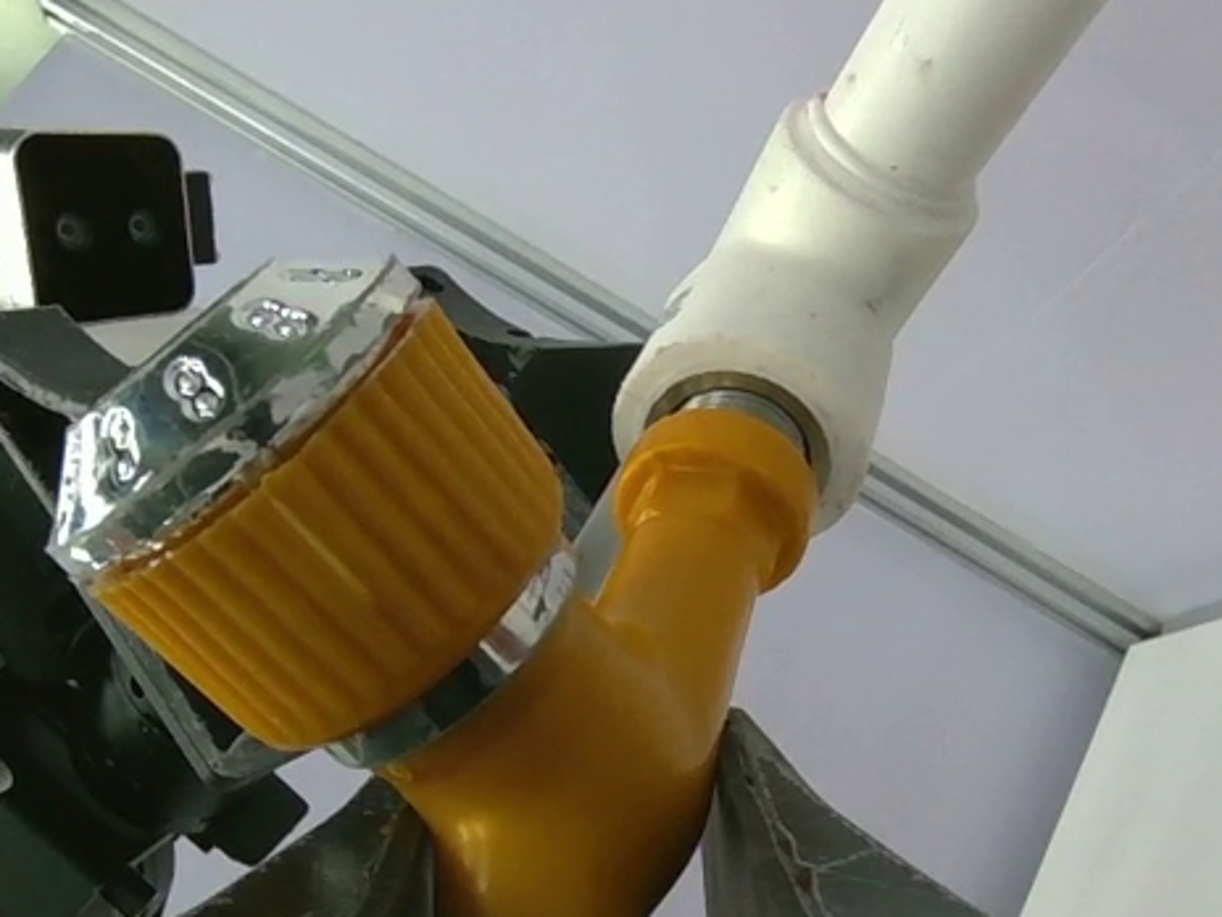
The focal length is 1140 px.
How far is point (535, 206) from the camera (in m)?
0.769
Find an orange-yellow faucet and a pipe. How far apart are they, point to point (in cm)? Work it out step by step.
Orange-yellow faucet: pixel (312, 494), depth: about 8.5 cm
Pipe: pixel (846, 227), depth: about 15.8 cm
Offset across the image: about 7.1 cm
Depth offset = 15.8 - 8.5 = 7.3 cm
Distance = sqrt(offset across the image^2 + depth offset^2) = sqrt(7.1^2 + 7.3^2) = 10.2 cm
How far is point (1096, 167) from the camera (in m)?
0.528
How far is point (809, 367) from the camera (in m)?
0.153
